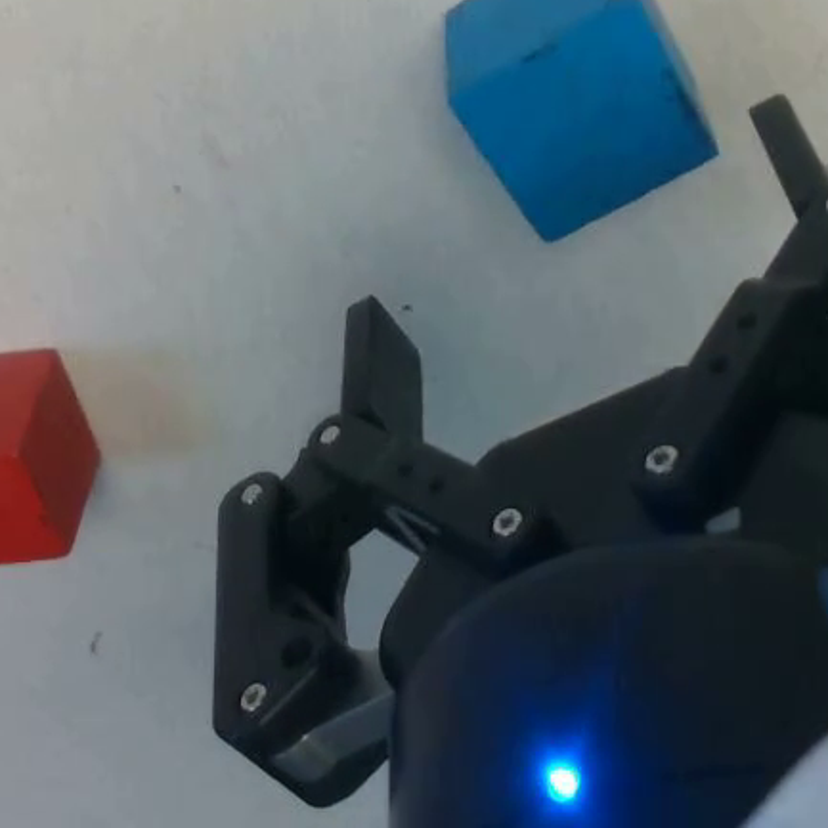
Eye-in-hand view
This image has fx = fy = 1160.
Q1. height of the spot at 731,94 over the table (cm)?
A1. around 0.0cm

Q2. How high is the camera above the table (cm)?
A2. around 30.4cm

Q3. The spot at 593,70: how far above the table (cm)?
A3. around 5.1cm

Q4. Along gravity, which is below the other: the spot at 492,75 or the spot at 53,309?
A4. the spot at 53,309

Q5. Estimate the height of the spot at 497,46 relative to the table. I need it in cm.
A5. around 3.9cm

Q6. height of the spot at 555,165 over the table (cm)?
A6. around 5.1cm

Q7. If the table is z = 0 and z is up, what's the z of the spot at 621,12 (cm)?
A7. around 4.9cm

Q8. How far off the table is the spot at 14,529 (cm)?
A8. around 5.1cm

